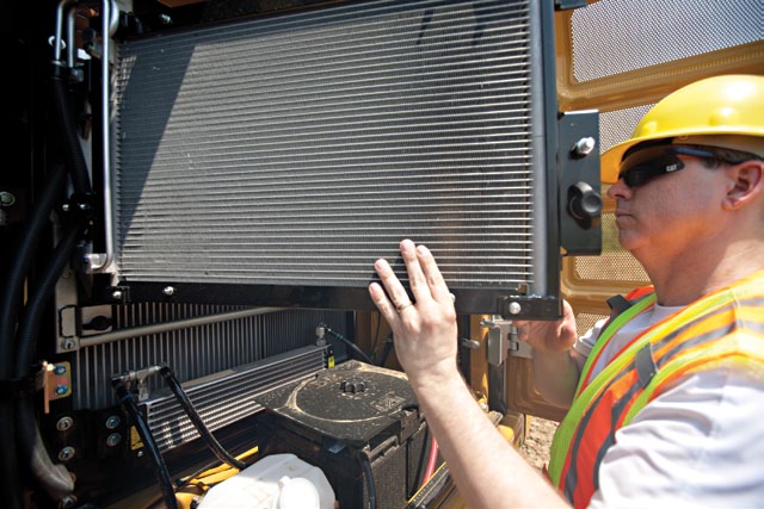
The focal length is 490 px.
Guess how far the dark safety glasses near (657, 162) is from the lens. (in metres) Answer: 0.555 m.
